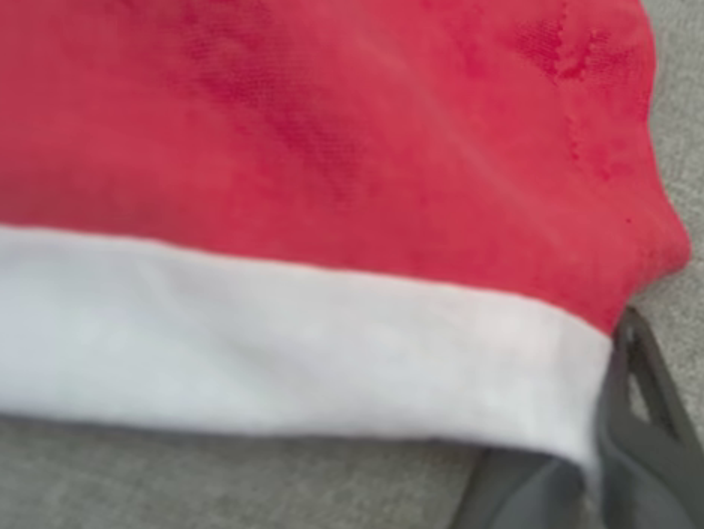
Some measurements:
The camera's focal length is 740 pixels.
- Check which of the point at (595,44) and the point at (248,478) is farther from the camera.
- Farther: the point at (595,44)
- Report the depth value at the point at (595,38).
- The camera is 116 millimeters from the point at (595,38).
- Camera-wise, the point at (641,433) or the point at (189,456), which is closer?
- That would be the point at (641,433).
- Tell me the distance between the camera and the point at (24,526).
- Estimated at 94 millimeters.
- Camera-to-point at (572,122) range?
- Depth: 109 millimeters.
